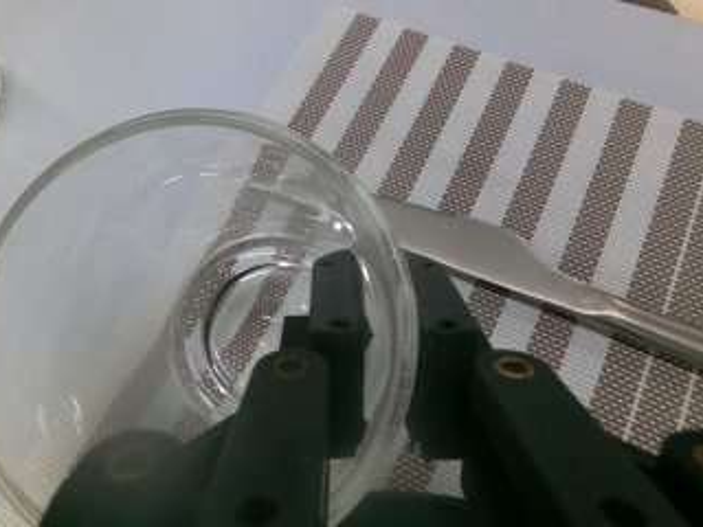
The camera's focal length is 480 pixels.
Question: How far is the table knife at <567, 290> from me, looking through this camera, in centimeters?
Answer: The table knife at <567, 290> sits about 15.8 cm away.

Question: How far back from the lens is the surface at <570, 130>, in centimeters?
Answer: I'd say 18.2 cm.

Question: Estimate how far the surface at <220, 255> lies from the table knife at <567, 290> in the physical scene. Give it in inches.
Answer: It comes to 4.7 in.

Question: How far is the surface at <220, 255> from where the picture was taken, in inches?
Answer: 6.8 in from the camera.

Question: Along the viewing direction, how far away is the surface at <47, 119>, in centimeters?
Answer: The depth is 20.1 cm.

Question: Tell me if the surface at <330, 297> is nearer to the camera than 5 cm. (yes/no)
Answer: no

